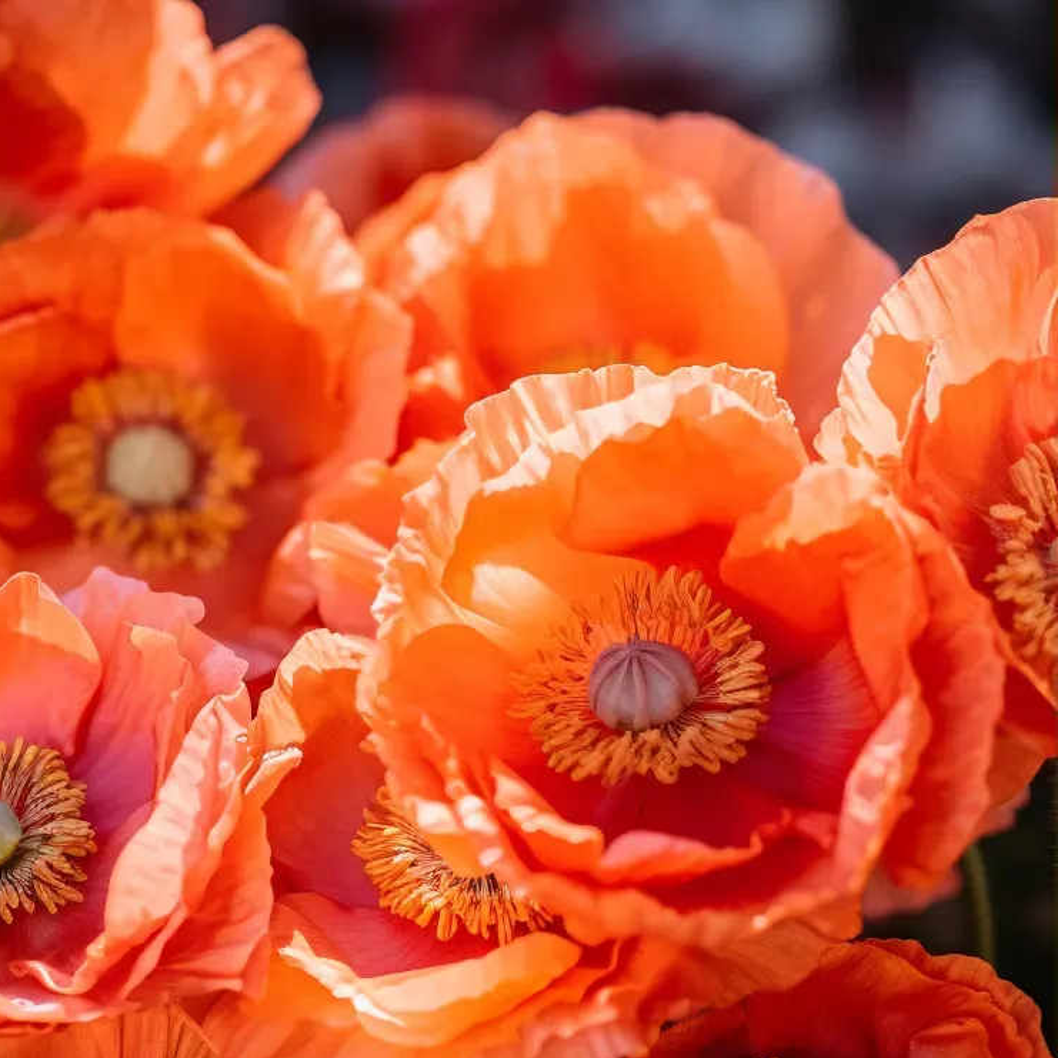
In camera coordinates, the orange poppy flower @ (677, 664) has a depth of 38.6 cm.
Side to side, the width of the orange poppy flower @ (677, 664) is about 8.0 cm.
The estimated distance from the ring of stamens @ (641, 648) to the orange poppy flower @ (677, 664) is 0.6 cm.
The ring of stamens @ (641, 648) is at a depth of 38.4 cm.
